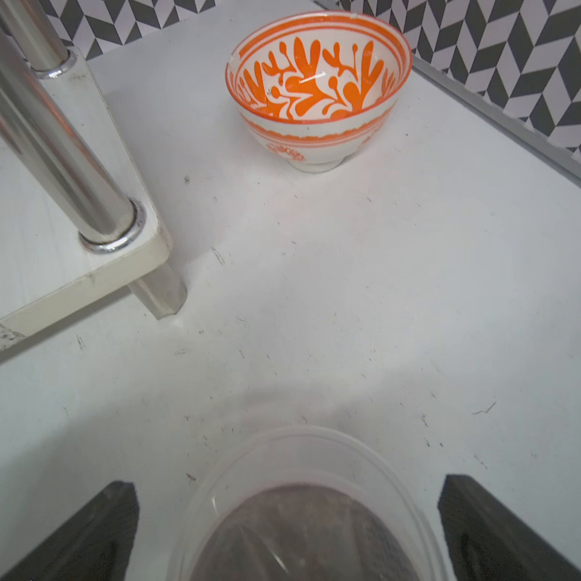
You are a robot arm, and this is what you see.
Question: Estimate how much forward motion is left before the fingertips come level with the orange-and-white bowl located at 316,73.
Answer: roughly 235mm

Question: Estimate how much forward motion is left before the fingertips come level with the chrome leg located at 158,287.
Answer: roughly 102mm

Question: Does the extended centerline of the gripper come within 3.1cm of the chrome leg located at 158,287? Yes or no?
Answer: no

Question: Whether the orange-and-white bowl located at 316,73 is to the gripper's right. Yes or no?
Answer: yes

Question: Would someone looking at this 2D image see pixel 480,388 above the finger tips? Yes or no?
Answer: yes

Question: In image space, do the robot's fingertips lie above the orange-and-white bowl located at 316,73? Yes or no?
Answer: no

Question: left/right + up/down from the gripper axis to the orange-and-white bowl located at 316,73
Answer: right: 31mm, up: 124mm

